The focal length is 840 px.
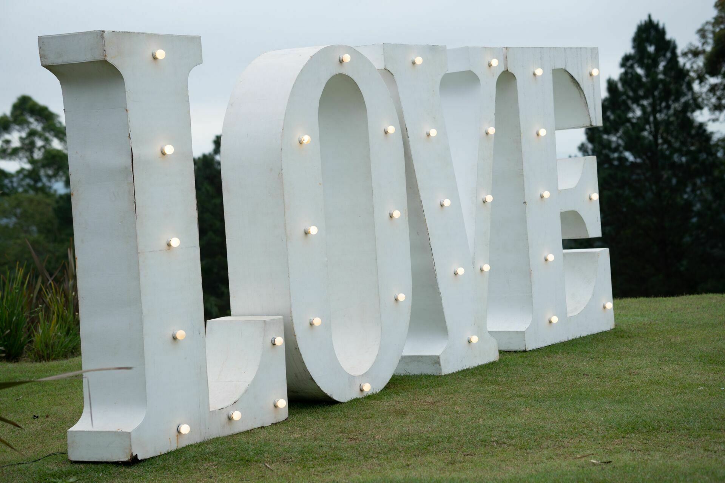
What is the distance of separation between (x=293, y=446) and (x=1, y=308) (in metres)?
4.70

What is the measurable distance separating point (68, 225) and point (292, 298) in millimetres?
24061

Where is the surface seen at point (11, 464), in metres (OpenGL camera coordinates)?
(-1.72, -1.09, -4.12)

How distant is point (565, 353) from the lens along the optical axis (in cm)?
686

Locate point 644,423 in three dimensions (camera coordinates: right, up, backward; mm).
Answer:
(1443, -936, -4312)

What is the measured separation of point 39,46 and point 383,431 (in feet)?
8.59

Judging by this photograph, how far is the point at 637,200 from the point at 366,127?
17.3 m

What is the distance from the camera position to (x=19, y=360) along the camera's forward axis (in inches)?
316

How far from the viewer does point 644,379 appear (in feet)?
18.2

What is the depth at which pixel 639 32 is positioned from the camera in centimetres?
2244

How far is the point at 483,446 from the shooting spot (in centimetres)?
410

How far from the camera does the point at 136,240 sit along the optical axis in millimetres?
4090

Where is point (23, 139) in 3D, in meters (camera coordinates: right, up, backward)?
(-12.60, 3.81, -31.25)

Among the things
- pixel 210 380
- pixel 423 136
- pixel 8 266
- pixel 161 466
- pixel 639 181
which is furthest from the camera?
pixel 8 266

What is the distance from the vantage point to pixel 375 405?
517 centimetres

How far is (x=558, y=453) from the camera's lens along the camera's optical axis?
3906 mm

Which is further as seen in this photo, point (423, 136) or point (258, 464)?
point (423, 136)

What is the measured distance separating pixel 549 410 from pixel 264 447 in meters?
1.65

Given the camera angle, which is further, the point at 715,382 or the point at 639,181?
the point at 639,181

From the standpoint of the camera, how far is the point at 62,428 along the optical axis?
4918mm

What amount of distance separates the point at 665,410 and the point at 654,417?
188 mm

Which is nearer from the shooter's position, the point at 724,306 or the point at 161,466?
the point at 161,466

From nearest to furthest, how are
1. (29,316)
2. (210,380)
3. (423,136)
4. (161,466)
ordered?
(161,466) → (210,380) → (423,136) → (29,316)
